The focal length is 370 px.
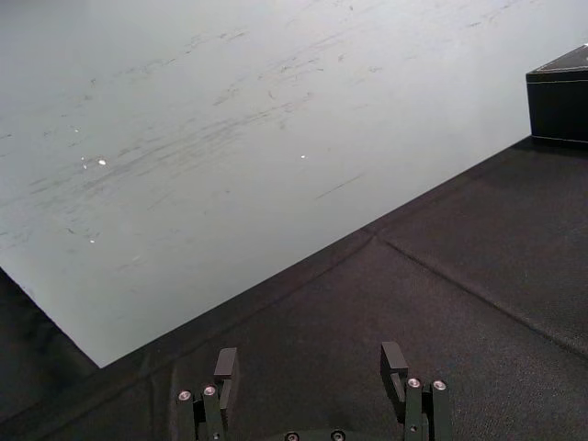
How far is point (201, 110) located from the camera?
0.605 m

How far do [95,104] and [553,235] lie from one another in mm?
657

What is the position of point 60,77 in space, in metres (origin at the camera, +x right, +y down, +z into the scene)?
(-0.373, -0.225, 0.568)

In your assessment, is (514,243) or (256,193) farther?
(256,193)

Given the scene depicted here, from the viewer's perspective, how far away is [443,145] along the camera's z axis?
0.726 m

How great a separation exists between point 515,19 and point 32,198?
3.027 ft

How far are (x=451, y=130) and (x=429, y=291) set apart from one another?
45.5 centimetres

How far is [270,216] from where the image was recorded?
67.4 cm

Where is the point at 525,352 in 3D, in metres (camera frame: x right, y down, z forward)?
(0.172, 0.100, 0.273)

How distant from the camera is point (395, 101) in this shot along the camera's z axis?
669mm

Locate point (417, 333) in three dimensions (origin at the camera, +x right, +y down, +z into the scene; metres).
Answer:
(0.113, 0.106, 0.340)

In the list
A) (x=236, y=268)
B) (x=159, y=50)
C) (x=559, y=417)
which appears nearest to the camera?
(x=559, y=417)

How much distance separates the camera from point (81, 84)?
0.573 metres

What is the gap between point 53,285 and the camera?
2.070 ft

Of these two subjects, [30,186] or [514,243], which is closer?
[514,243]

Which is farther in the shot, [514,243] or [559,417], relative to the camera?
[514,243]

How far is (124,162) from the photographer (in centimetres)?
60.2

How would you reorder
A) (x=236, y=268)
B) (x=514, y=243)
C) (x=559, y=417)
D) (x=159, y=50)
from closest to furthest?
(x=559, y=417)
(x=514, y=243)
(x=159, y=50)
(x=236, y=268)

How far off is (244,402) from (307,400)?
0.066 metres

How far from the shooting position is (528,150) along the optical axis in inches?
22.32

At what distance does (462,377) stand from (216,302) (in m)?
0.500

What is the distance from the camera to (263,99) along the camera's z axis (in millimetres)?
619

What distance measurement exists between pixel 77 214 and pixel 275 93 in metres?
0.391
